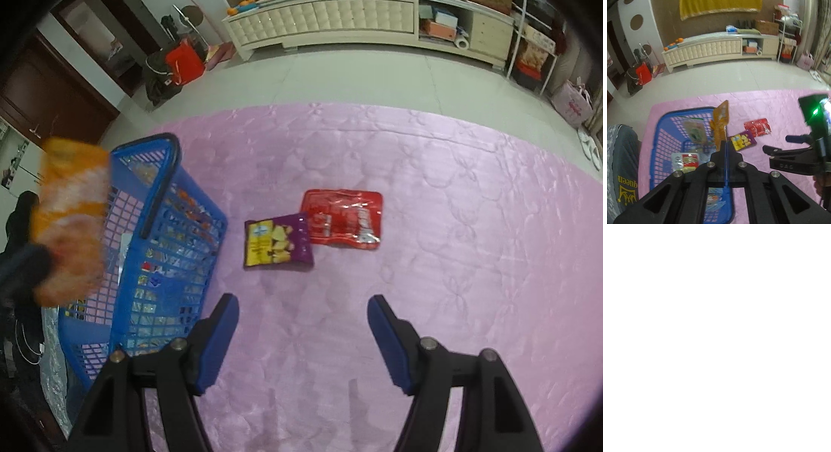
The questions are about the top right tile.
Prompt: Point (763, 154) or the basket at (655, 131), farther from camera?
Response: Point (763, 154).

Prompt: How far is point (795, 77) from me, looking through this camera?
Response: 114.7 cm.

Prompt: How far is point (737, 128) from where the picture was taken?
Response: 34.0 cm.

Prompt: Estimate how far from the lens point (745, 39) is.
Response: 118.6 cm.

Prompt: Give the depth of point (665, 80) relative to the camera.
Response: 136.1 cm.

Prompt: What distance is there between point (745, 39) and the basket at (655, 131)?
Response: 153.1 cm.

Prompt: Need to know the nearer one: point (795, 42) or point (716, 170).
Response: Point (716, 170).

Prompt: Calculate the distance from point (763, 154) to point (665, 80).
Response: 154.0 cm.

